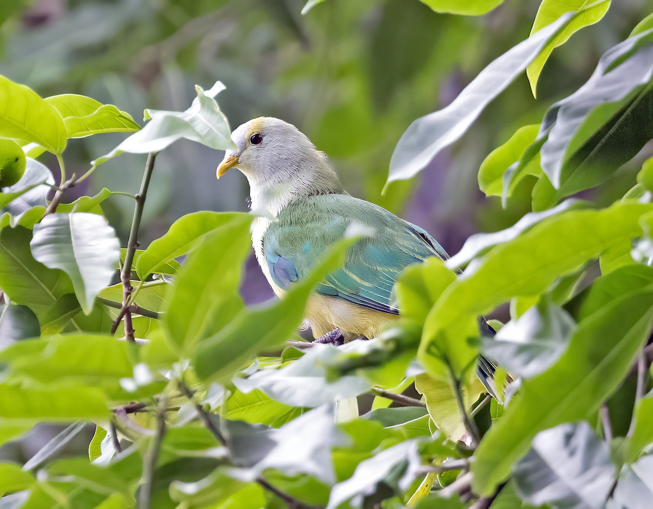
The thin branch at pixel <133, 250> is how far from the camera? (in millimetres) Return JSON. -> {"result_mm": 692}
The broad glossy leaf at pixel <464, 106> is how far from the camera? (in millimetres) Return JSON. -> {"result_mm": 590}
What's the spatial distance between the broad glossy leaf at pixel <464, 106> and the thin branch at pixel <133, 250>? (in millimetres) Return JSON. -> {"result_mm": 223}
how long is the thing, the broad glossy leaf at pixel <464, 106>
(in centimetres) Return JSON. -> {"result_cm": 12.2}
